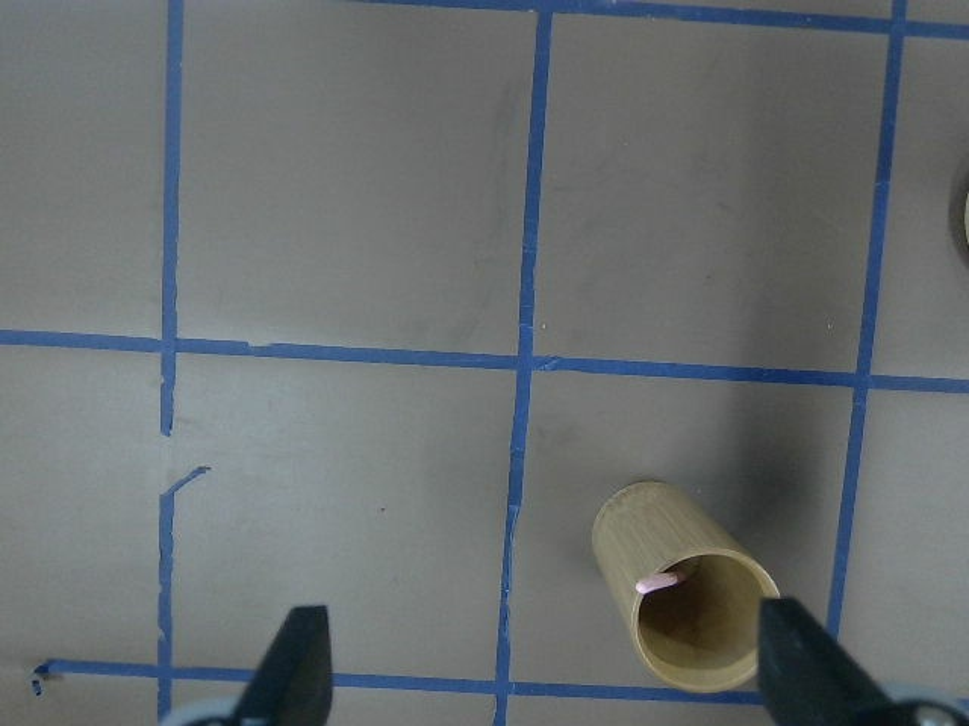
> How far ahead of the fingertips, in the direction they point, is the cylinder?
I'd say 26.9cm.
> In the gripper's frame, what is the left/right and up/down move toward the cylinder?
Move 11.7cm to the right and 13.9cm down.
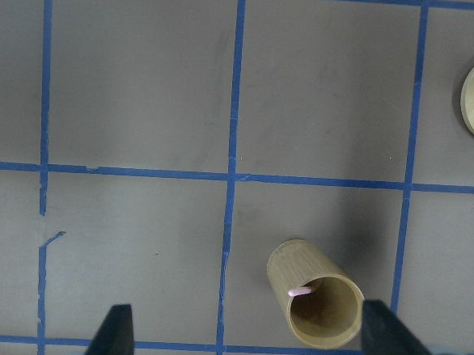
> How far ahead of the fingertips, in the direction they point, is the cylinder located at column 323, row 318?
I'd say 27.1cm.
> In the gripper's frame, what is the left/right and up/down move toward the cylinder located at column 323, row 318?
Move 11.4cm to the right and 14.3cm down.
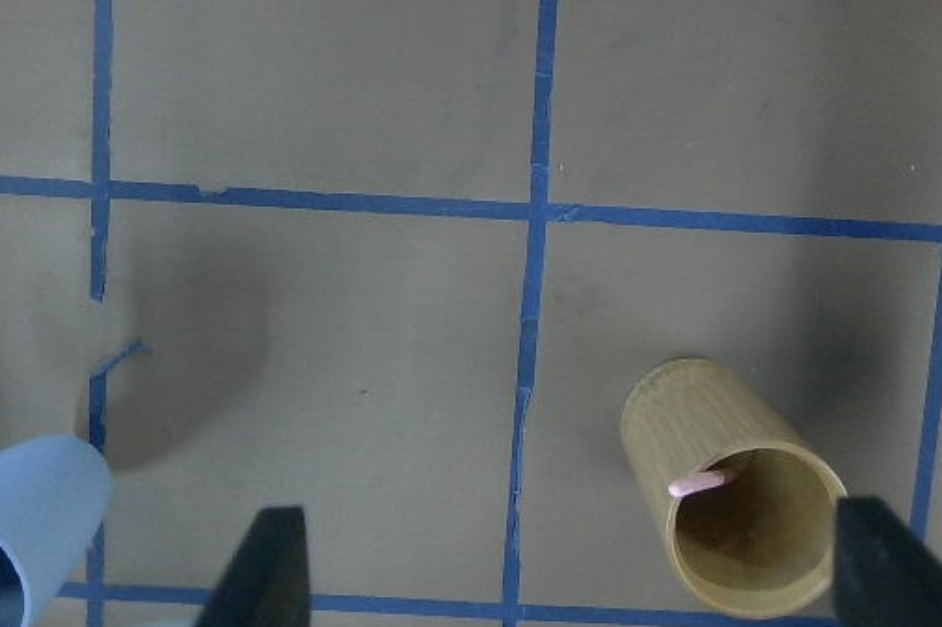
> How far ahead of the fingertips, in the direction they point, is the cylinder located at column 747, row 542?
I'd say 26.5cm.
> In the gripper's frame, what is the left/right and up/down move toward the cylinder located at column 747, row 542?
Move 11.2cm to the right and 14.2cm down.
